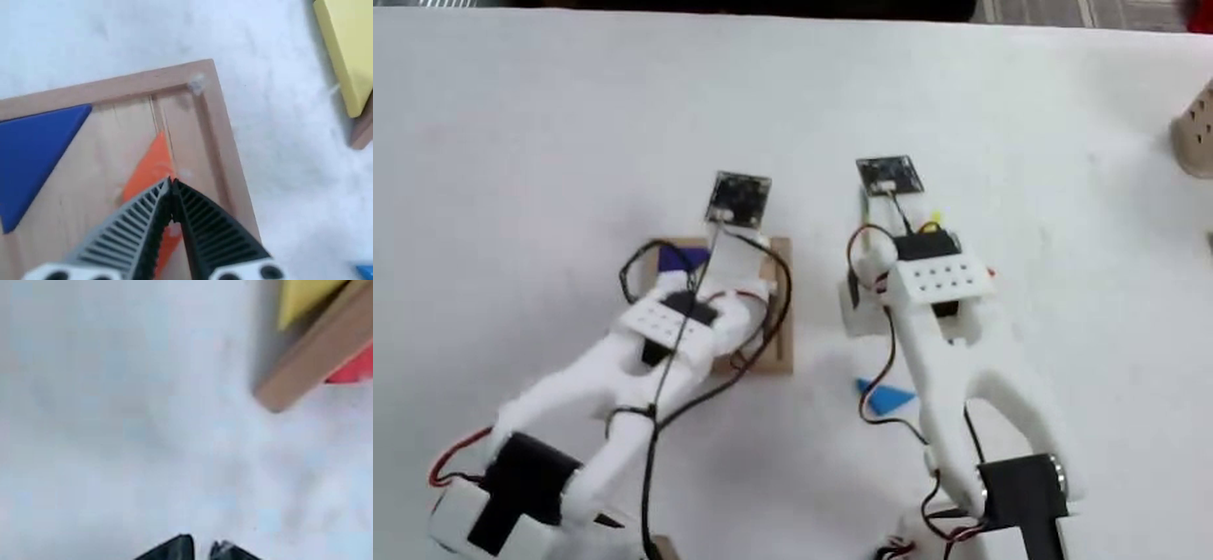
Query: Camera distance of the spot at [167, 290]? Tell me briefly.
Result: It's about 5.6 in away.
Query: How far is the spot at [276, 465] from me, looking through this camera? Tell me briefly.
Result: It's 6.0 in away.
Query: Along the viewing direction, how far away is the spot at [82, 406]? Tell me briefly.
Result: It's about 5.9 in away.
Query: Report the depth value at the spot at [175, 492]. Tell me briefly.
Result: Roughly 6.1 in.
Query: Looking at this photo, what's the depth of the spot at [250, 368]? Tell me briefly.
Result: 5.7 in or so.
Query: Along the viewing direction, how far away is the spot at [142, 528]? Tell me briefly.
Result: Approximately 6.2 in.
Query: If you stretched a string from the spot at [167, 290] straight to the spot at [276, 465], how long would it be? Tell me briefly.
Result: Around 1.9 in, point to point.
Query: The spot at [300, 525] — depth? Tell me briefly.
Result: 6.1 in.
